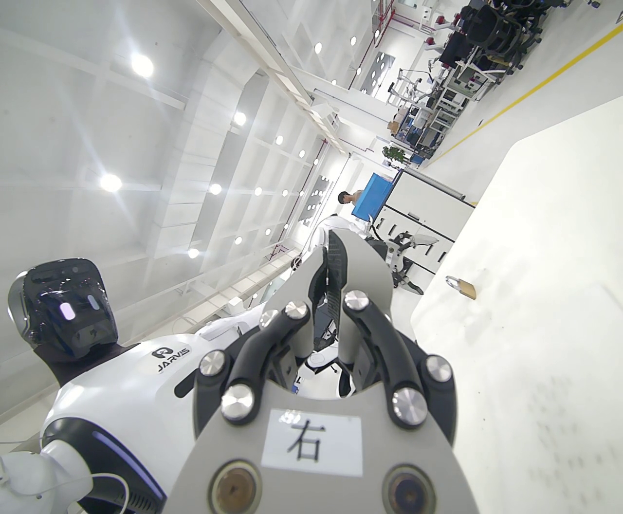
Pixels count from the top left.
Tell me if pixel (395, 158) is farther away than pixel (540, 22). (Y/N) Y
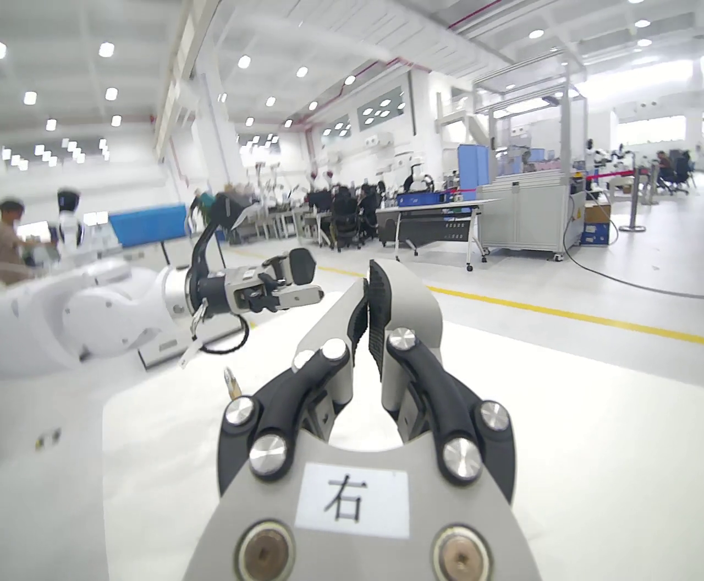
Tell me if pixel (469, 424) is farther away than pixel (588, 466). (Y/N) N
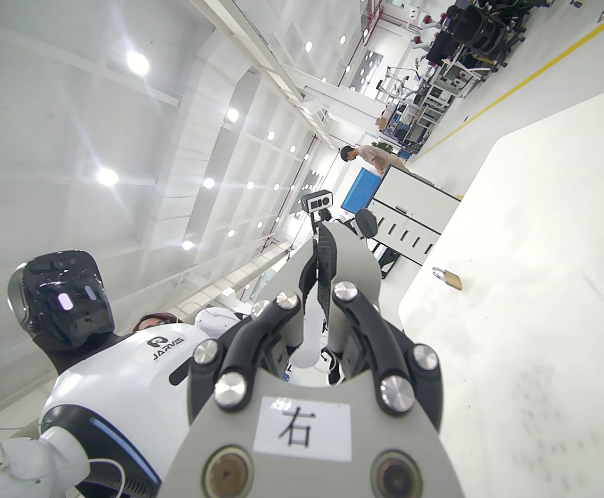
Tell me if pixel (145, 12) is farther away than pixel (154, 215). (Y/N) N
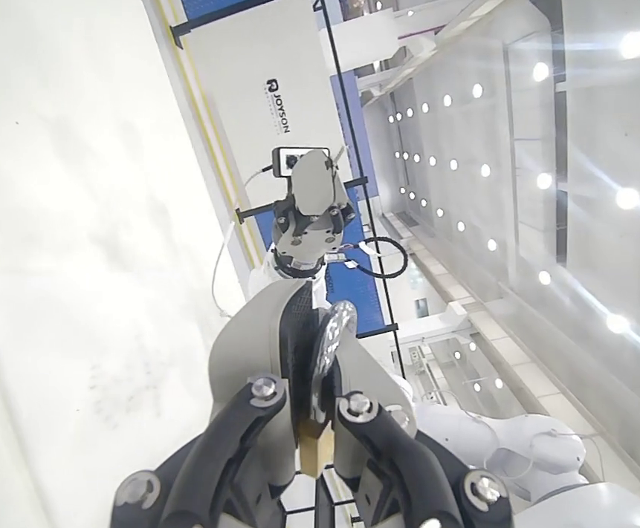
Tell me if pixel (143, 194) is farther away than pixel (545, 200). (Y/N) N
